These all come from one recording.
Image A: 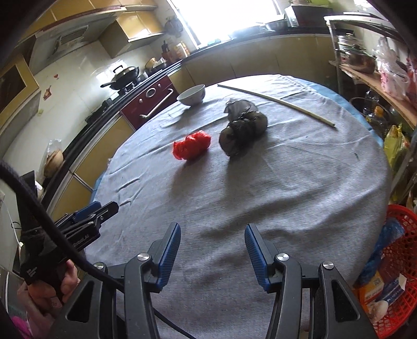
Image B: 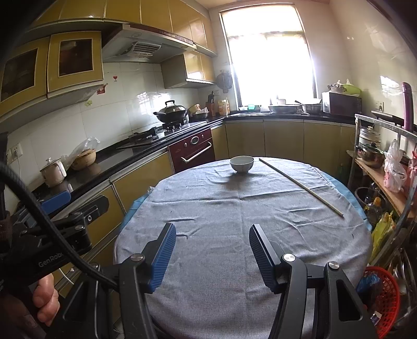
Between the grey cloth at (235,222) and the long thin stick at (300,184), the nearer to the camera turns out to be the grey cloth.
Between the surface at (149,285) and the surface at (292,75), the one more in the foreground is the surface at (149,285).
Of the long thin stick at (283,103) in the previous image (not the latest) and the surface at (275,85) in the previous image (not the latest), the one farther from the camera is the surface at (275,85) in the previous image (not the latest).
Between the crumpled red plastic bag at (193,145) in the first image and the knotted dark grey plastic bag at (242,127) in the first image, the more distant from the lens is the crumpled red plastic bag.
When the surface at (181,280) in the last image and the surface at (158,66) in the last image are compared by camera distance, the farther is the surface at (158,66) in the last image.
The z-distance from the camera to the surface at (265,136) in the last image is 61 inches.
